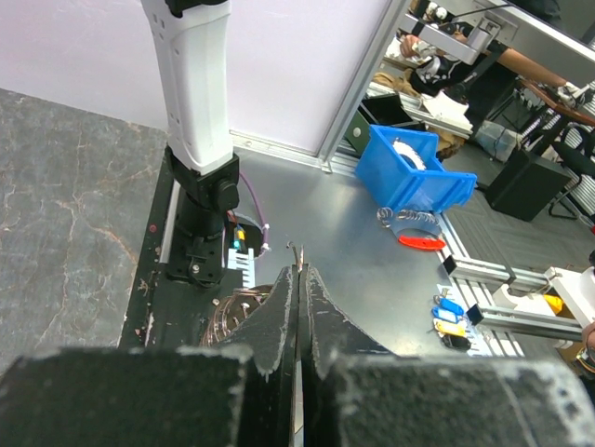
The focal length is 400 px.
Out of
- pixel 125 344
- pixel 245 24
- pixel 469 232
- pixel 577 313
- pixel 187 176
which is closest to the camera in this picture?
pixel 125 344

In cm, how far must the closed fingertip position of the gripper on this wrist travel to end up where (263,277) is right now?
43.0

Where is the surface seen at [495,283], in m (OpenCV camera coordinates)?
(0.385, 0.116, 0.767)

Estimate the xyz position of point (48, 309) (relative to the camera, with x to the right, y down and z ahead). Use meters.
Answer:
(-0.263, 0.091, 0.427)

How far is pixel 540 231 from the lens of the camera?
306.5cm

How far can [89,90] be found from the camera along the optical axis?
731mm

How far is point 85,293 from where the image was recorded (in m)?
0.455

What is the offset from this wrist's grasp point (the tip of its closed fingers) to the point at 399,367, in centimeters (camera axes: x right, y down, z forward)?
(0.7, -0.7, -11.7)

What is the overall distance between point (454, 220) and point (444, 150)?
127.5 cm

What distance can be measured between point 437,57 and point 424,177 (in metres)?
0.929

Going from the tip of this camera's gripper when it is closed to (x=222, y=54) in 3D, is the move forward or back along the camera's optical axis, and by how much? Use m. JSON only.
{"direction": "forward", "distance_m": 0.220}

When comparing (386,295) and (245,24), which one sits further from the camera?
(245,24)

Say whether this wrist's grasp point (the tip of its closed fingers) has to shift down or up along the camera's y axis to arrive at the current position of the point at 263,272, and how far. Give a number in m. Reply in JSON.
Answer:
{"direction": "down", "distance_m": 0.051}

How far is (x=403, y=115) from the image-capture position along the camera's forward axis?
1.028 metres

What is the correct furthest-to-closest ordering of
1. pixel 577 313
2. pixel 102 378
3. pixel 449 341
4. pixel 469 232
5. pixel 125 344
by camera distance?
pixel 469 232 > pixel 577 313 > pixel 449 341 > pixel 125 344 > pixel 102 378

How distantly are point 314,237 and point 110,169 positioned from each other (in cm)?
33.9

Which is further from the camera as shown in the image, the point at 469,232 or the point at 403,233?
the point at 469,232

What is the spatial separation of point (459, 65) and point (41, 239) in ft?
4.430

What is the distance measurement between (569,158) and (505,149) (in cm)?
58.3

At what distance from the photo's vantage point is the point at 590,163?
3252mm

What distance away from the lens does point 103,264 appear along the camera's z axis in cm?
49.1

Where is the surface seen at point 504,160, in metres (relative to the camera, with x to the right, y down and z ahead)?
(1.984, -0.602, 3.795)

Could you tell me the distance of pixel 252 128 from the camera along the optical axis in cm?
82.6

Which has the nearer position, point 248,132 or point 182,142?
point 182,142

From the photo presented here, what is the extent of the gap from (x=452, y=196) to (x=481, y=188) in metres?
2.623

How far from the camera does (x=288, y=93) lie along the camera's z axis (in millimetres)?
783

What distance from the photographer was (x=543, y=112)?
3600 mm
